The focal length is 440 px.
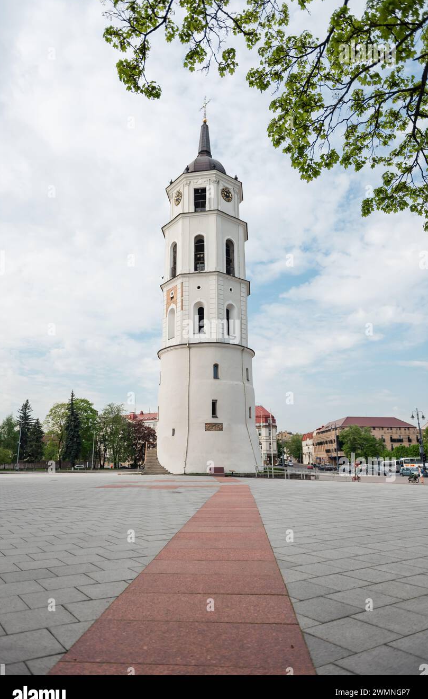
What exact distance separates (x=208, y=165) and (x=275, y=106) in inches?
1310

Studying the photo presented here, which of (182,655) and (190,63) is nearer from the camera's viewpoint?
(182,655)

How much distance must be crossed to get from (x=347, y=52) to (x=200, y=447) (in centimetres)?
2771

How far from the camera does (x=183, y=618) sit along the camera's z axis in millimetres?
2896

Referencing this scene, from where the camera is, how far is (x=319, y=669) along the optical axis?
87.5 inches

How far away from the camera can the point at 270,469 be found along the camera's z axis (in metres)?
36.3

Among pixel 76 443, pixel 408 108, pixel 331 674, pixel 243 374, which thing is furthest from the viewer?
pixel 76 443

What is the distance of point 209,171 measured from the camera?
3620cm

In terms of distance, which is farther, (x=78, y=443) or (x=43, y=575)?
(x=78, y=443)

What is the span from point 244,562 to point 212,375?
27567 millimetres

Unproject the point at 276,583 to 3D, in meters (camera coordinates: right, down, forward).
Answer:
(0.55, 2.02, 3.77)

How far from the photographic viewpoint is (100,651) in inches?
94.2

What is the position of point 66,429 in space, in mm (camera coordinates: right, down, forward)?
(-23404, 12707, 69136)

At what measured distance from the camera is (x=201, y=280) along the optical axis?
3400cm

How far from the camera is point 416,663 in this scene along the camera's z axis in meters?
2.35

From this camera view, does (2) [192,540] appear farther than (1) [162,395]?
No

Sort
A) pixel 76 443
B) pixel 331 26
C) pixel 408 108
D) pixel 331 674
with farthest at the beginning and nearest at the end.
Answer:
pixel 76 443 → pixel 408 108 → pixel 331 26 → pixel 331 674

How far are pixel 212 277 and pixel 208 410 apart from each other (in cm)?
1021

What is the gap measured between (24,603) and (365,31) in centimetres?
666

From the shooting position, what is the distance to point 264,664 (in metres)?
2.26

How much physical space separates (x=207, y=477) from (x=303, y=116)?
25.2 meters

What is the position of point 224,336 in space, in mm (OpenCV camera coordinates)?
(799, -965, 33270)
